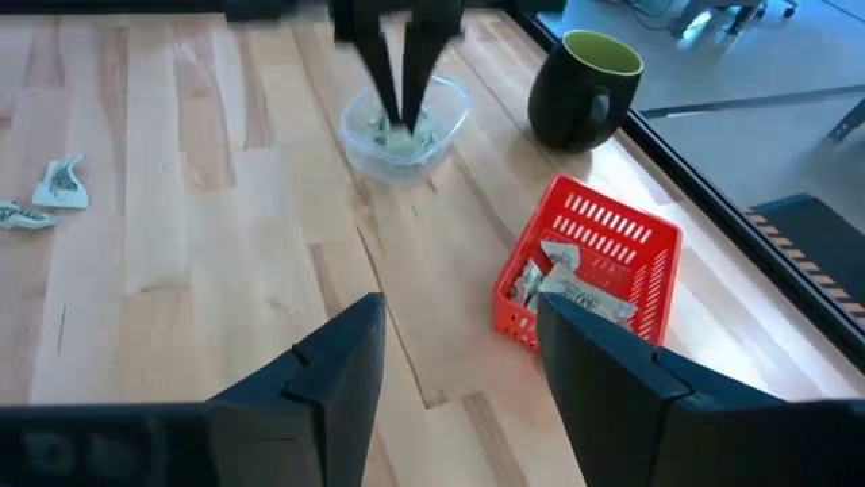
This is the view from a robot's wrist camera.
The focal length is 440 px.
Estimate how much forward motion is left before the fingertips draw level with the dark green mug at [584, 88]. Measure in cm.
=> 35.1cm
how much to nudge the hand left or right for the red basket at [629, 242]
Measure in cm.
=> Right: 16.2cm
How far in front of the tool tip does the red basket at [629, 242] sit along the gripper's axis, ignoring sideways offset, in cm?
=> 26.2cm
Align with the dark green mug at [584, 88]: left or right?
=> Right
What's the gripper-frame vertical offset between the gripper's line and the dark green mug at [584, 88], in cm?
=> Up: 4.4cm
